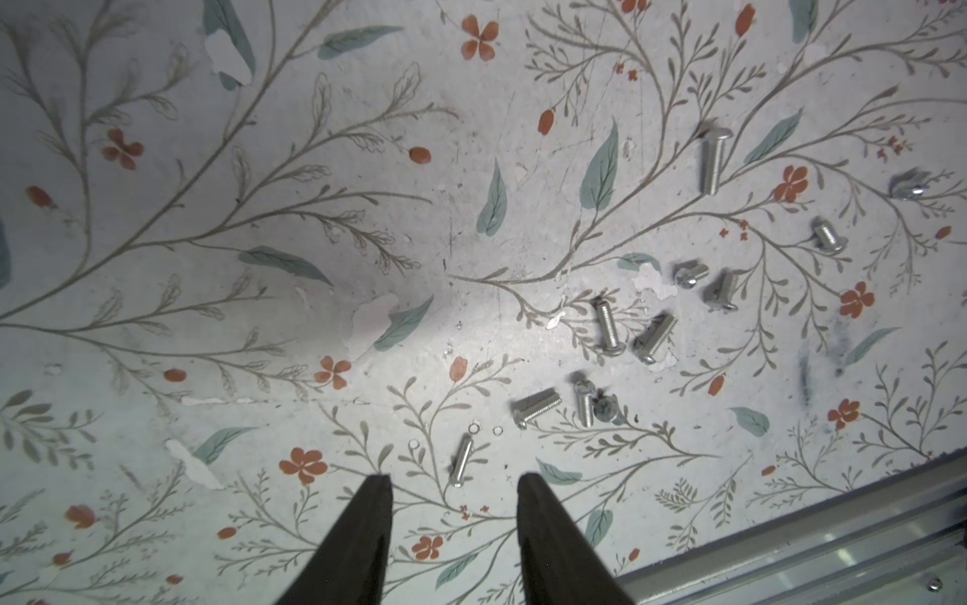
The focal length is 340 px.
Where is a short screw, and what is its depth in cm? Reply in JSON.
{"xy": [525, 414], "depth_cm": 15.9}
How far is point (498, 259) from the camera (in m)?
0.141
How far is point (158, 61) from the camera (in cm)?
10.9
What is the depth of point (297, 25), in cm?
11.2
